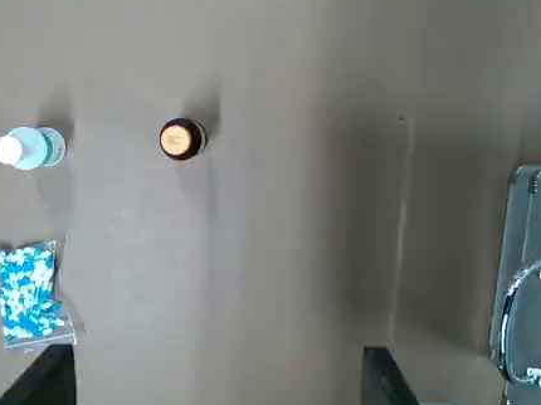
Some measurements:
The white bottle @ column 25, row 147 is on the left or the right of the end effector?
left
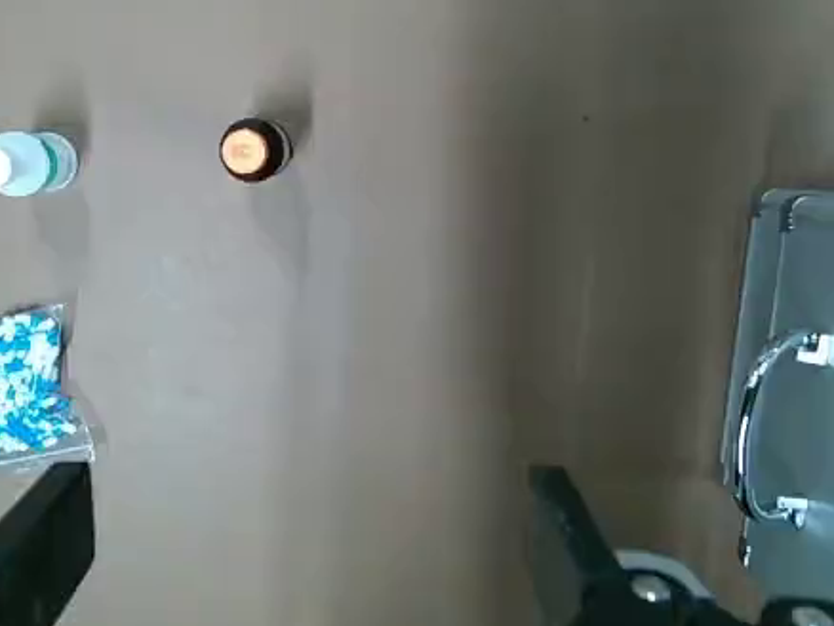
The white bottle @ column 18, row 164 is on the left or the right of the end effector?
left
